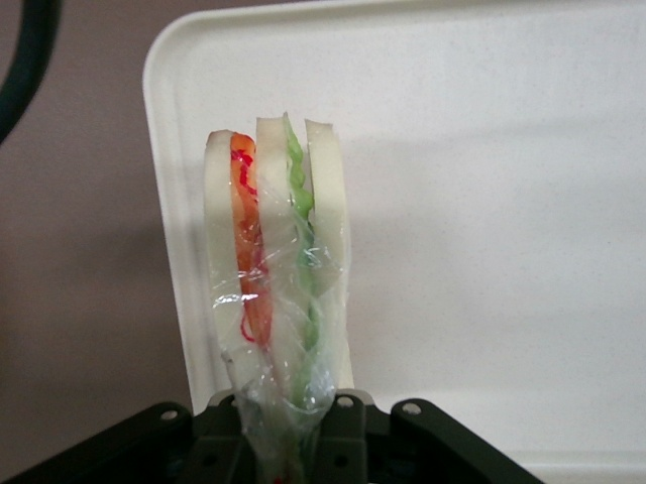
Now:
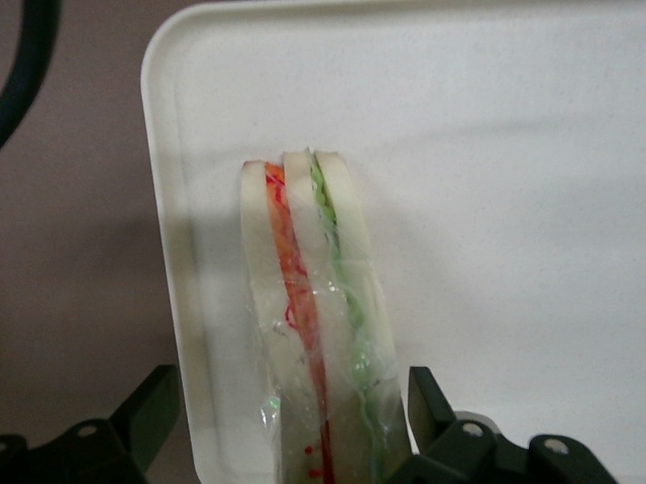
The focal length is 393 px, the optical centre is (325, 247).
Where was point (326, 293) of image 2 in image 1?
moved
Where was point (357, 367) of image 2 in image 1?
moved
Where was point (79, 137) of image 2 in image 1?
[87, 137]
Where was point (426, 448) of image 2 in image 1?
on the gripper
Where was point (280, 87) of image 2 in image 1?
[271, 86]
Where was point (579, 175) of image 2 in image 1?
[554, 163]
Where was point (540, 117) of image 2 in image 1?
[515, 109]
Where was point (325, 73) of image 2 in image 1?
[313, 72]
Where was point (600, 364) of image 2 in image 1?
[580, 343]
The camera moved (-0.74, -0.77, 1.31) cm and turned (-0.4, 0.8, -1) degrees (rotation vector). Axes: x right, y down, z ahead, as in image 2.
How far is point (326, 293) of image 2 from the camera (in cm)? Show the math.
Same point in image 1: it moved, so can't triangulate
Depth ≈ 14.4 cm
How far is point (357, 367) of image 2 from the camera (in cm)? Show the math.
Same point in image 1: it moved, so can't triangulate
Depth ≈ 13.9 cm
